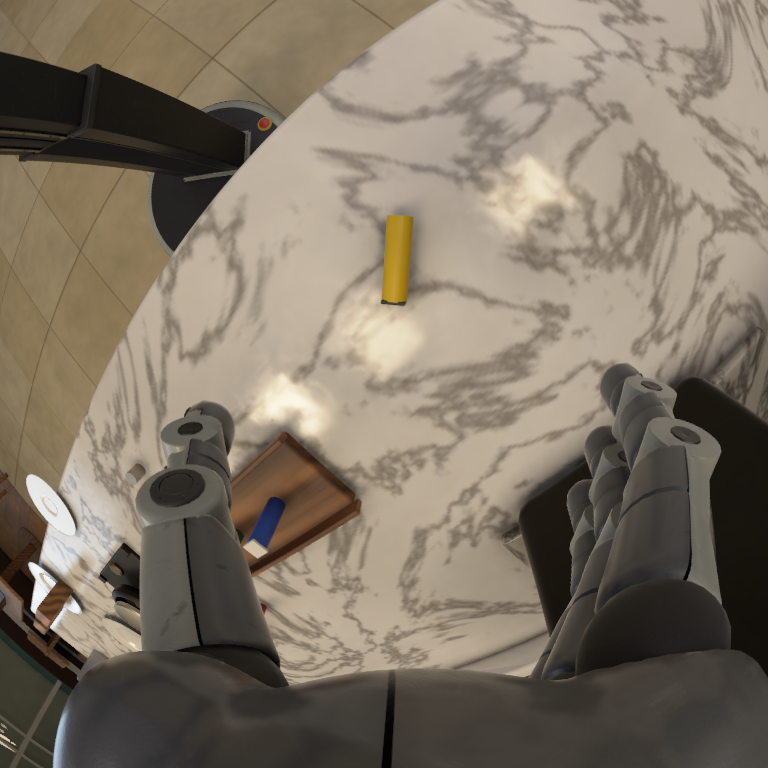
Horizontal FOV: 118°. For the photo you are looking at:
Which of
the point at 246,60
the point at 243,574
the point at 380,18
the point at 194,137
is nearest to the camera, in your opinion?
the point at 243,574

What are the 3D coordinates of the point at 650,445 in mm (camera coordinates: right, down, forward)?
(68, 16, 77)

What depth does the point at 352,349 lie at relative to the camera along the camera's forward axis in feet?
1.329

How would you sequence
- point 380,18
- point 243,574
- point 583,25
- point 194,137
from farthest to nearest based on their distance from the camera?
point 380,18 → point 194,137 → point 583,25 → point 243,574

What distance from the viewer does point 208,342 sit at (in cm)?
41.5

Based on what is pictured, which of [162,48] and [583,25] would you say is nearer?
[583,25]

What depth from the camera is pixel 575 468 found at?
16.69 inches

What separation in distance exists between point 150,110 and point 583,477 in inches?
37.68

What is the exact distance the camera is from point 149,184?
982 millimetres

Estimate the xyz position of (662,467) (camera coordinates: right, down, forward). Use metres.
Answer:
(0.061, 0.018, 0.064)

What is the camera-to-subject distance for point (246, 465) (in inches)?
17.61

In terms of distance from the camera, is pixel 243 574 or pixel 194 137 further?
pixel 194 137

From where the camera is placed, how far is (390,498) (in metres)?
0.480

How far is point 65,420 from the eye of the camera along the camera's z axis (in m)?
1.741

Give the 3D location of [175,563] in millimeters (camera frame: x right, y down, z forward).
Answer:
(-47, 41, 69)

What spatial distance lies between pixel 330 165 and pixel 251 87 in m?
1.256

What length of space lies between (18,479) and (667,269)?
4.131m

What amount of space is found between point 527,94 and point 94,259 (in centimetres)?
190.3

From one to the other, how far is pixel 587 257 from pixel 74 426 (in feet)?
8.518

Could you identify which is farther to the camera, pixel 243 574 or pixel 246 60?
pixel 246 60

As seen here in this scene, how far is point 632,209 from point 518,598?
621 mm

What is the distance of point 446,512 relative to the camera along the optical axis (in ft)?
1.584

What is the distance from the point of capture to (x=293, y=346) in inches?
16.10
